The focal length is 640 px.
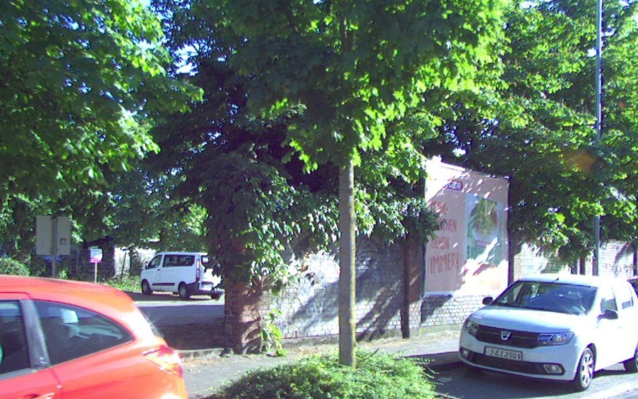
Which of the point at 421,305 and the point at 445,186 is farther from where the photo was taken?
the point at 445,186

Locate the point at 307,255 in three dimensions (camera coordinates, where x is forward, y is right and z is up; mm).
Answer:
(10892, -202, -902)

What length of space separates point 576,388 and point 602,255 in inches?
500

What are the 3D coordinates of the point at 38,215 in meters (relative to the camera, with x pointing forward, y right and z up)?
(9.58, -4.38, -0.21)

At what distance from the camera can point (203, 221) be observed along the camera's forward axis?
9857 mm

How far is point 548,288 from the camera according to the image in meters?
10.6

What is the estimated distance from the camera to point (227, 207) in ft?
32.0

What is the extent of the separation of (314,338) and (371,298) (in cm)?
179

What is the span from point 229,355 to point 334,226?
2999 mm

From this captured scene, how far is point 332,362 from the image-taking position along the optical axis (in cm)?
698

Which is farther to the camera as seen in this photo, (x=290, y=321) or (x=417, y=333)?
(x=417, y=333)

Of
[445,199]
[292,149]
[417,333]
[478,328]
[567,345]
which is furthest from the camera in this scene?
[445,199]

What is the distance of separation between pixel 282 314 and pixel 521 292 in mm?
4212

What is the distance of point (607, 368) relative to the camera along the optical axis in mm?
11258

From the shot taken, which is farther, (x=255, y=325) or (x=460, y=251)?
(x=460, y=251)

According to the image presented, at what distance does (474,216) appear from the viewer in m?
15.2

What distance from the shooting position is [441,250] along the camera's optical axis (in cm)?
1409

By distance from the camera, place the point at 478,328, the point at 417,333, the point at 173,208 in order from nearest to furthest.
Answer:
the point at 478,328 < the point at 173,208 < the point at 417,333

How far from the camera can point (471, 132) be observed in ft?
57.6

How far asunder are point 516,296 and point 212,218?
4.85m

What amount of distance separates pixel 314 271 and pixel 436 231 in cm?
321

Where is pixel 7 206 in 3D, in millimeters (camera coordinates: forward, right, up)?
(23606, -12112, -166)

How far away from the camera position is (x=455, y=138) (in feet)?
63.8
